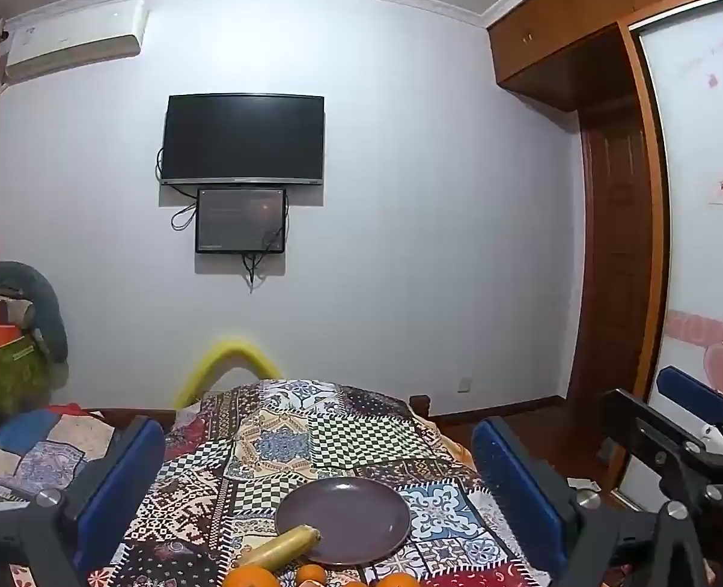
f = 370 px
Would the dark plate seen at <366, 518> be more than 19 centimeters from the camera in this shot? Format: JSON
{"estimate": true}

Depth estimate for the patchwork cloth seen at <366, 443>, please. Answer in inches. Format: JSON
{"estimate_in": 29.7}

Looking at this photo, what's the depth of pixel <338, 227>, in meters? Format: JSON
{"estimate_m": 1.705}

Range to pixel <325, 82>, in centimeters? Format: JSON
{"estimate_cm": 160.0}

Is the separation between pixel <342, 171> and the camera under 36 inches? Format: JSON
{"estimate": false}

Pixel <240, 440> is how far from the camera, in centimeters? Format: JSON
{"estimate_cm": 65.8}

